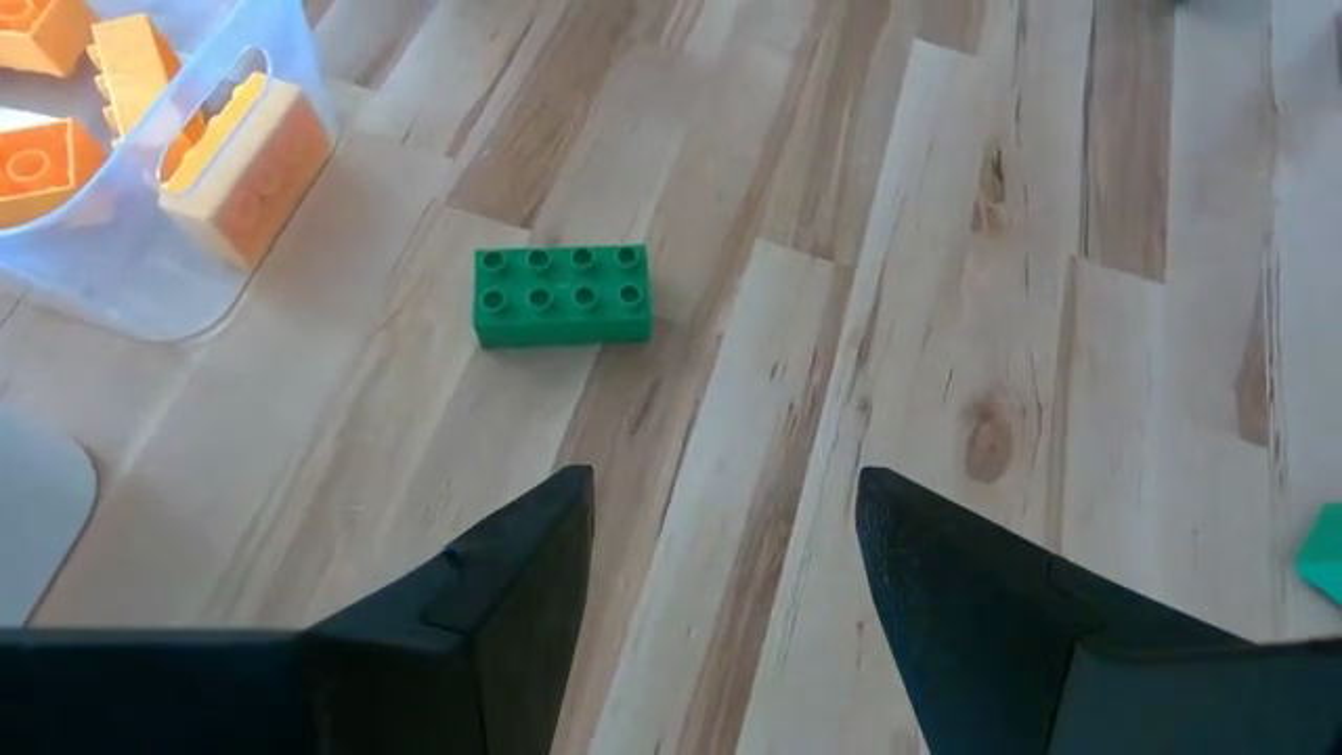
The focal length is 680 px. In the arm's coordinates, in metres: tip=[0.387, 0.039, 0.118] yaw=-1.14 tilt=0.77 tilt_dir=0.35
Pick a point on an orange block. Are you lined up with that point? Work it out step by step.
Orange block: pixel (57, 34)
Going straight down, the gripper lands at: (677, 599)
Gap right in the picture ≈ -0.252 m
Gap up in the picture ≈ 0.215 m
Picture right, in the arm's axes = (cos(yaw), sin(yaw)) = (cos(-1.14), sin(-1.14)) = (0.418, -0.909)
Picture up, in the arm's axes = (-sin(yaw), cos(yaw)) = (0.909, 0.418)
Move = gap right · picture right + gap up · picture up = -0.252 · (0.418, -0.909) + 0.215 · (0.909, 0.418) = (0.090, 0.319) m
Goal = tip + move = (0.387, 0.039) + (0.090, 0.319) = (0.477, 0.358) m
Length of the move = √(0.090² + 0.319²) = 0.331 m
Lined up (within 0.02 m)? 0.331 ≥ 0.02, so no
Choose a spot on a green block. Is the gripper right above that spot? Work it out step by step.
Green block: pixel (567, 294)
Going straight down, the gripper lands at: (677, 599)
Gap right in the picture ≈ -0.042 m
Gap up in the picture ≈ 0.104 m
Picture right, in the arm's axes = (cos(yaw), sin(yaw)) = (cos(-1.14), sin(-1.14)) = (0.418, -0.909)
Picture up, in the arm's axes = (-sin(yaw), cos(yaw)) = (0.909, 0.418)
Move = gap right · picture right + gap up · picture up = -0.042 · (0.418, -0.909) + 0.104 · (0.909, 0.418) = (0.077, 0.082) m
Goal = tip + move = (0.387, 0.039) + (0.077, 0.082) = (0.464, 0.121) m
Length of the move = √(0.077² + 0.082²) = 0.112 m
Lined up (within 0.02 m)? 0.112 ≥ 0.02, so no
